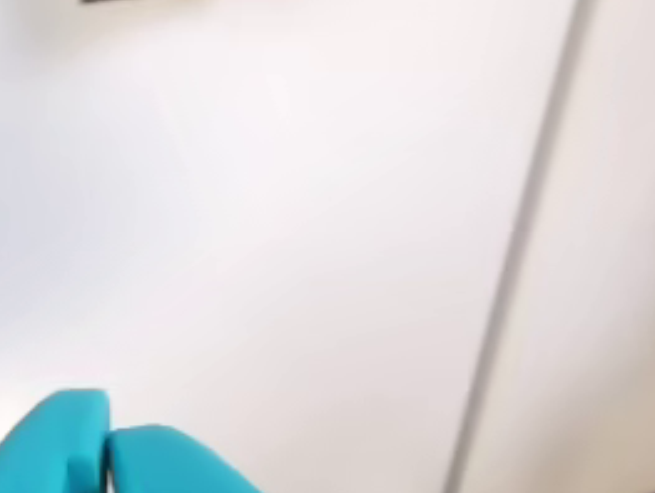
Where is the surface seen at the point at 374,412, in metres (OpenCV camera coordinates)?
(0.014, 0.051, 0.296)

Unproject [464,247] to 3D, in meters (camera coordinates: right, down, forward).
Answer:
(0.035, 0.000, 0.260)

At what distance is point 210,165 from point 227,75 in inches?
0.85

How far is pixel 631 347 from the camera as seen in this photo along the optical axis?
34.0 cm

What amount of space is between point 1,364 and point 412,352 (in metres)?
0.126

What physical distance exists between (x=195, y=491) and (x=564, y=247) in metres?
0.195

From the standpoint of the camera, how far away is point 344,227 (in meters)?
0.232

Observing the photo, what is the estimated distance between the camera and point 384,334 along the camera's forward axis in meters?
0.270

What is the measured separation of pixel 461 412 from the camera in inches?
12.59

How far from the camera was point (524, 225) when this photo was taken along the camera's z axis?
0.266 m

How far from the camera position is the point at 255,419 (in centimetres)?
26.7

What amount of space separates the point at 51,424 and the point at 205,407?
0.456 feet

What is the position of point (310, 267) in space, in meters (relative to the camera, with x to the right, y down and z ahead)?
(-0.004, 0.005, 0.235)

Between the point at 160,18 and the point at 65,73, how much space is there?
20 mm

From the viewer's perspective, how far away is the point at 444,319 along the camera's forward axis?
0.280 m

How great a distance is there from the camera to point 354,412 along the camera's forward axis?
290 millimetres

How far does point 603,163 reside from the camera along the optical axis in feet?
0.866

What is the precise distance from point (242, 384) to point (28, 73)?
0.120 m
